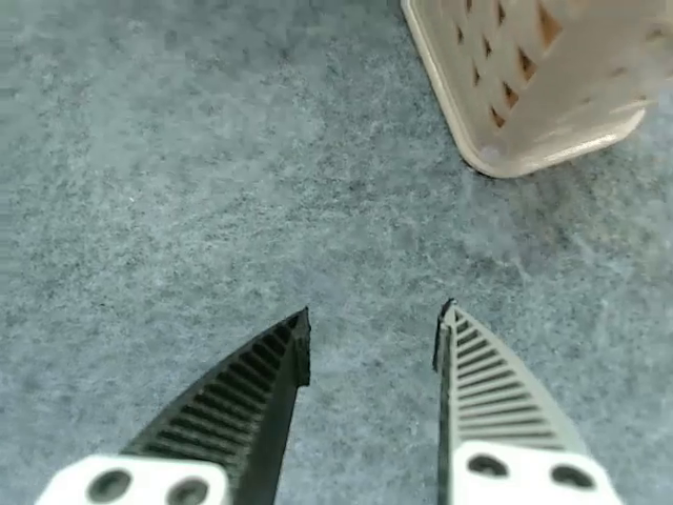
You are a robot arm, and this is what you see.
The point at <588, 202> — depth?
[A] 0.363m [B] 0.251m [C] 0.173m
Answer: C
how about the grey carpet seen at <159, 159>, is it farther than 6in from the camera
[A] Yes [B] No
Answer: A
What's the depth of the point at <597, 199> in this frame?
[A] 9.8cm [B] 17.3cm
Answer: B
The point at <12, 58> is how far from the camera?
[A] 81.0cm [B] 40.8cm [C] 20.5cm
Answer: C
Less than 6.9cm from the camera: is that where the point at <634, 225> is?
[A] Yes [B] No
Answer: B
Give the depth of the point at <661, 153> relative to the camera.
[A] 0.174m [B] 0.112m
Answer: A
